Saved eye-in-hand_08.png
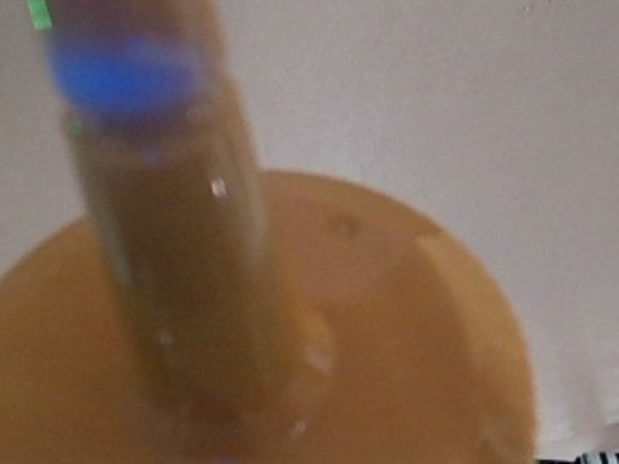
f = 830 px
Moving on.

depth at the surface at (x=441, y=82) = 45 centimeters
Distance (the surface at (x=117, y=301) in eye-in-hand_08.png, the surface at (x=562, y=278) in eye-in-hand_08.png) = 61 centimeters
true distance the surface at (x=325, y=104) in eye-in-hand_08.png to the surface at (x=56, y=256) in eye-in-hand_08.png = 35 centimeters
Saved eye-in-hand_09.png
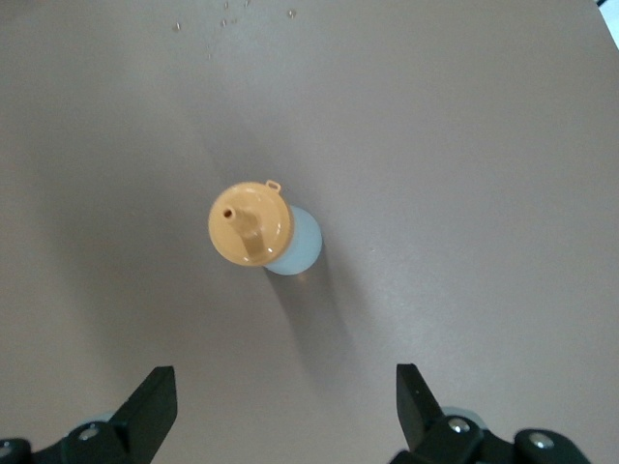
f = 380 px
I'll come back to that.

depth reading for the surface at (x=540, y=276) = 36 centimeters
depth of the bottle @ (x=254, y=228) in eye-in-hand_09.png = 23 centimeters
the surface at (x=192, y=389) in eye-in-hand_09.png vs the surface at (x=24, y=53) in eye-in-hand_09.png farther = the surface at (x=24, y=53) in eye-in-hand_09.png
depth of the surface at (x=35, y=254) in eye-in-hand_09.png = 41 centimeters
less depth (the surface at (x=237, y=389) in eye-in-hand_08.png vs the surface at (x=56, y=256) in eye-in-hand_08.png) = the surface at (x=237, y=389) in eye-in-hand_08.png
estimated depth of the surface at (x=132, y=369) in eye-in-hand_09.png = 39 centimeters
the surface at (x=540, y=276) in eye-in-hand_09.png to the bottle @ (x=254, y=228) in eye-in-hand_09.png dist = 29 centimeters
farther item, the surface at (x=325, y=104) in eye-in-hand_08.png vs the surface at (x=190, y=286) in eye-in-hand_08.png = the surface at (x=325, y=104) in eye-in-hand_08.png
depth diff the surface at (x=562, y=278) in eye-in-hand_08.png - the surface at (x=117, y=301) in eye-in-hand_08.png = 56 centimeters
